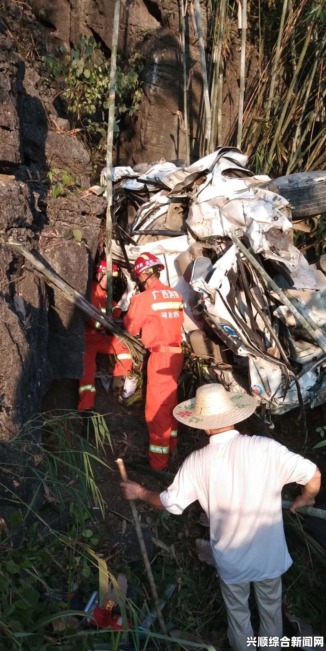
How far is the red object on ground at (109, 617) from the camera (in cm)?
279.9
